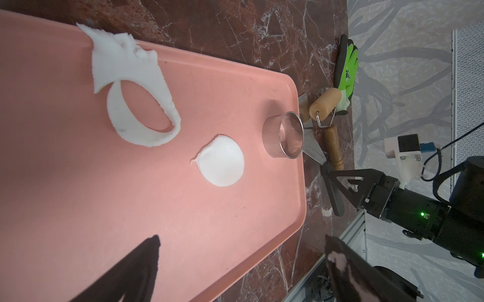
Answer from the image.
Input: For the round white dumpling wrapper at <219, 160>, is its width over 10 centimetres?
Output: no
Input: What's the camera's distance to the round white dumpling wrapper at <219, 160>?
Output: 21.6 centimetres, roughly.
